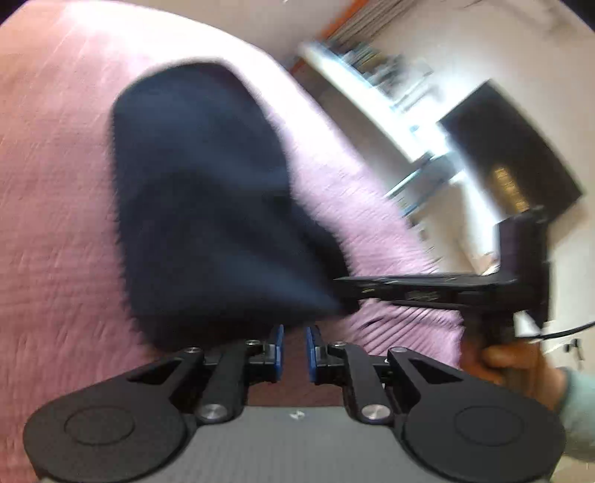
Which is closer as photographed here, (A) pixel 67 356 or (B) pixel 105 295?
(A) pixel 67 356

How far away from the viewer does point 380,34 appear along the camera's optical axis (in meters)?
1.588

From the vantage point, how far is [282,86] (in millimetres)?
849

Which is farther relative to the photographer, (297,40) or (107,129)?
(297,40)

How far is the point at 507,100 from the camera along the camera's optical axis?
1161mm

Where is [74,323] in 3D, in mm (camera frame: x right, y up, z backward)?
(-148, -41, -138)

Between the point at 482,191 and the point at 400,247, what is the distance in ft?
4.354

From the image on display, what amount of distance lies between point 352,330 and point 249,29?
1981 millimetres

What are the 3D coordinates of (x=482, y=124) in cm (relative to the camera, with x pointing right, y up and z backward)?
(117.4, 86.7, -131.9)

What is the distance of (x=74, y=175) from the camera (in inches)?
7.76

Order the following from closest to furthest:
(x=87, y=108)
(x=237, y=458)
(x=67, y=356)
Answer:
(x=237, y=458) → (x=67, y=356) → (x=87, y=108)

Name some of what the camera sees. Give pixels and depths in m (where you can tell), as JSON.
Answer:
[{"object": "dark navy garment", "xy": [208, 193]}, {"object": "dark screen", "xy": [510, 156], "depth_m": 1.252}, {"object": "pink quilted bed", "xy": [48, 208]}]

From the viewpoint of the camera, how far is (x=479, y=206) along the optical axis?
57.36 inches

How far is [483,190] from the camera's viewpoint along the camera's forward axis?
1423mm

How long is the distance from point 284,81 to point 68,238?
1042 mm

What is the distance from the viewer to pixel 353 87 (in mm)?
1355

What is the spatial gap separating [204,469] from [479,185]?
1888mm

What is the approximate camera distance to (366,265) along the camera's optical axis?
437 mm
